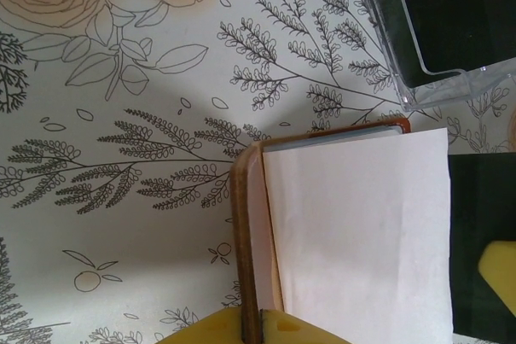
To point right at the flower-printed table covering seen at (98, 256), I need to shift 5.5 cm left and 0.3 cm up.
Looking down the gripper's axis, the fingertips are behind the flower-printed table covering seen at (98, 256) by 3.0 cm.
